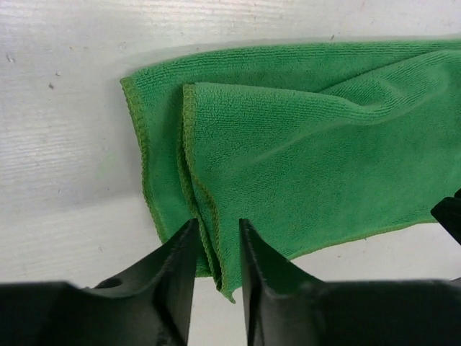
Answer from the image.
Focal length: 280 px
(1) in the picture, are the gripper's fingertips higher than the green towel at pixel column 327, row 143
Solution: no
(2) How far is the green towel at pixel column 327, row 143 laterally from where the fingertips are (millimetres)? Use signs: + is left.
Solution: -71
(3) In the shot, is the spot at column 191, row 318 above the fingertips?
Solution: no
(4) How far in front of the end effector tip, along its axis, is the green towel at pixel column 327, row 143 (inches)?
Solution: 2.4
